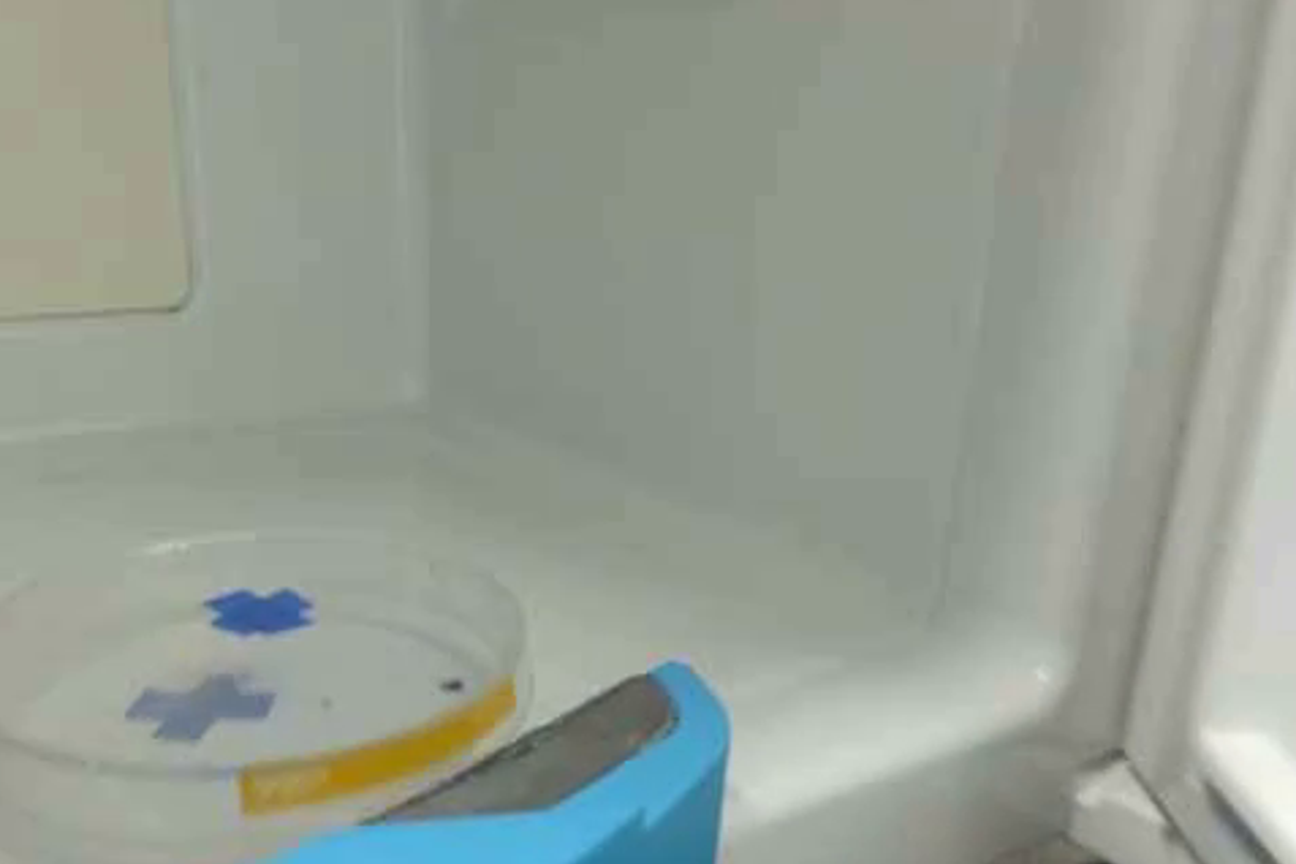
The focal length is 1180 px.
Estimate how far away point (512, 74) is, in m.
0.38
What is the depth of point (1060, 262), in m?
0.22
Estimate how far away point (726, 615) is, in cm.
29.1
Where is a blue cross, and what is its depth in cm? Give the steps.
Position in the image: (218, 699)
Edges: (152, 719), (274, 693)
Apparent size = √((274 − 152)² + (719 − 693)²) = 125 px
Actual size ≈ 2.4 cm
Depth = focal length × actual size / apparent size = 1180 × 2.4 / 125 = 22.7 cm
